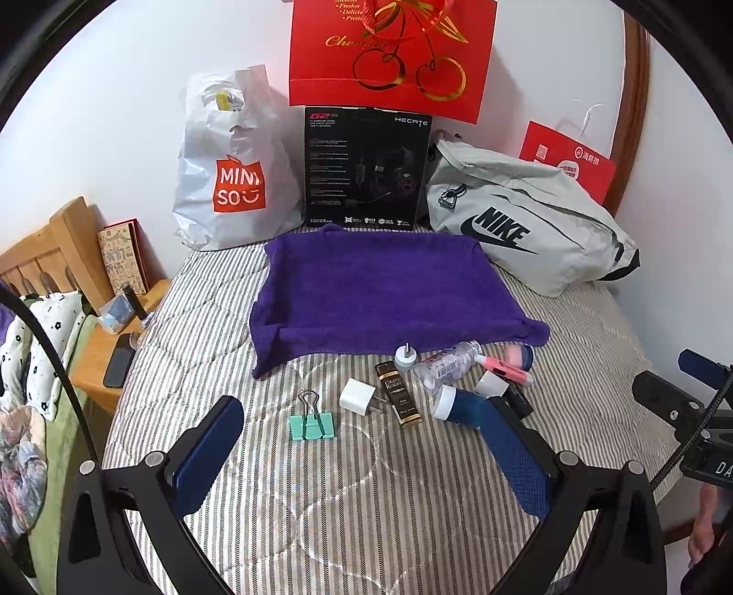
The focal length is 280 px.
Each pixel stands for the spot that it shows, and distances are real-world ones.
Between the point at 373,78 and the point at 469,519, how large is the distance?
573mm

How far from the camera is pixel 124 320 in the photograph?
1.747 ft

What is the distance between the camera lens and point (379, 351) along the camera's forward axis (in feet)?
1.070

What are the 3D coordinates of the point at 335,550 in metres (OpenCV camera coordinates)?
(-0.023, 0.202, 0.181)

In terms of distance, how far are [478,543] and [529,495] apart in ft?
0.673

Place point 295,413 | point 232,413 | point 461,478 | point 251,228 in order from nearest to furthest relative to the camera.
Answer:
1. point 232,413
2. point 461,478
3. point 295,413
4. point 251,228

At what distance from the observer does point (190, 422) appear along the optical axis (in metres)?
0.252

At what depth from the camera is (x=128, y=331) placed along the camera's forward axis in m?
0.530

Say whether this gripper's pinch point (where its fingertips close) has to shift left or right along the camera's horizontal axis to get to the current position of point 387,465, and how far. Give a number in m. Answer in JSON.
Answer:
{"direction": "right", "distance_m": 0.025}

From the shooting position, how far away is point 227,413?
0.092 meters

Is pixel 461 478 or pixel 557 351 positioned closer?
pixel 461 478

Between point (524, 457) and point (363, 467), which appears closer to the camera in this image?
point (524, 457)

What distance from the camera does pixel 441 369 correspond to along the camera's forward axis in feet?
0.930

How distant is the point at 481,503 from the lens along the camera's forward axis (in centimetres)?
21.1

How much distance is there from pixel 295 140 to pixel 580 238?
51.0 cm

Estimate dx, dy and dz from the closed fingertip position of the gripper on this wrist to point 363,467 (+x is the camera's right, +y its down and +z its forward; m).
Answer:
(0.001, 0.106, 0.108)

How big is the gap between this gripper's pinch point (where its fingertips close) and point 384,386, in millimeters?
170

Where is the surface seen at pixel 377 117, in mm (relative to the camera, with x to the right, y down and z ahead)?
(25, -322, 368)

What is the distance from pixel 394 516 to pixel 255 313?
0.257 meters

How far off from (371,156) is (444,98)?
16.3 centimetres

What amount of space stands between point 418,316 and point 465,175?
0.275 metres

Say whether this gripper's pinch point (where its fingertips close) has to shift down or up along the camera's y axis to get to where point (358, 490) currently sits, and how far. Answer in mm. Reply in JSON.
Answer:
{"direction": "down", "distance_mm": 123}

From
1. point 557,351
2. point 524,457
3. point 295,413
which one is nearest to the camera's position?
point 524,457

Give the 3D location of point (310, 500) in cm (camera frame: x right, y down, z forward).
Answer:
(-4.6, 16.6, 21.3)

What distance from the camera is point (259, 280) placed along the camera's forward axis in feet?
1.348

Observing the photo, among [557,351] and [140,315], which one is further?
[140,315]

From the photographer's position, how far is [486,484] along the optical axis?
0.224 m
